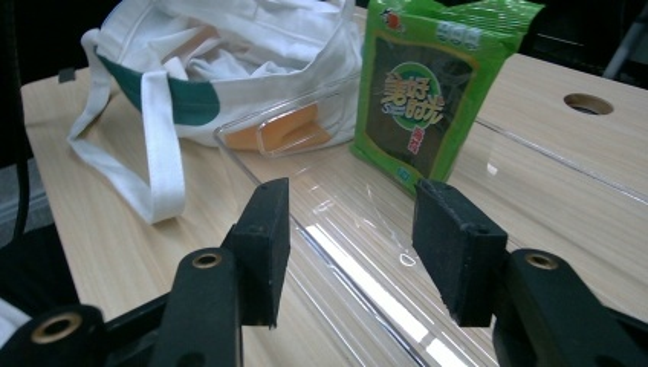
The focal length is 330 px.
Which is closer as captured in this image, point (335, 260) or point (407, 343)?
point (407, 343)

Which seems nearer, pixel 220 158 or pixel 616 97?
pixel 220 158

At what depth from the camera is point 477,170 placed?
30.6 centimetres

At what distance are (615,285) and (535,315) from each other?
232mm

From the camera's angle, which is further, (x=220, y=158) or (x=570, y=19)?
(x=570, y=19)

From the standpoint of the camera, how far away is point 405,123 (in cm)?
25.6

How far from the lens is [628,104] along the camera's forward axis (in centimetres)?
37.9

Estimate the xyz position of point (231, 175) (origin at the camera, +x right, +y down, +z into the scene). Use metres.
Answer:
(-0.086, -0.009, 0.313)

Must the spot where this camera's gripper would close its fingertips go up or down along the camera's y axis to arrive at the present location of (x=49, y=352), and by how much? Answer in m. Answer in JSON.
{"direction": "down", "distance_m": 0.018}

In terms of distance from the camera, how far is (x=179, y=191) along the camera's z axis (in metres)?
0.248

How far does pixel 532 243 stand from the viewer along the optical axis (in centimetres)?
24.6

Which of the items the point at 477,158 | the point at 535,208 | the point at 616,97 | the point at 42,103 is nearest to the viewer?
the point at 535,208

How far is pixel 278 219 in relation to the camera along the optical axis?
0.082m

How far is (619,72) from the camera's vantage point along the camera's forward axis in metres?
1.359

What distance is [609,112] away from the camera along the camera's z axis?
374 mm

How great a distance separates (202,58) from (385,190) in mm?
310

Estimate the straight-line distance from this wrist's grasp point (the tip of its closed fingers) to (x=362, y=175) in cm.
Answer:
19.7

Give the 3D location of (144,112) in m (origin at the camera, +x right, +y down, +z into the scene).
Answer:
(-0.144, -0.058, 0.267)

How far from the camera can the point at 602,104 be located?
0.385 meters

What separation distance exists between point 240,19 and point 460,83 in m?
0.334

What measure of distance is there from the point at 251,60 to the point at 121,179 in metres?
0.234

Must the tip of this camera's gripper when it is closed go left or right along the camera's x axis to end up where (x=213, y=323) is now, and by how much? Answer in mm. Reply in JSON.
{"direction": "left", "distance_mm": 27}

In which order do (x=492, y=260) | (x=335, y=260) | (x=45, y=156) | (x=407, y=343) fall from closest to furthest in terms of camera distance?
1. (x=492, y=260)
2. (x=407, y=343)
3. (x=335, y=260)
4. (x=45, y=156)

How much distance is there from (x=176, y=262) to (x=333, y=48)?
21.0 cm

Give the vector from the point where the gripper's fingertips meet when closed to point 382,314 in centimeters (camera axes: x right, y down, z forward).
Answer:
(2.9, 7.5, 9.9)

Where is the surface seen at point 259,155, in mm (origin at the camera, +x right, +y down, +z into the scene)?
(-64, -29, 333)

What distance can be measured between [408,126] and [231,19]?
31.3 centimetres
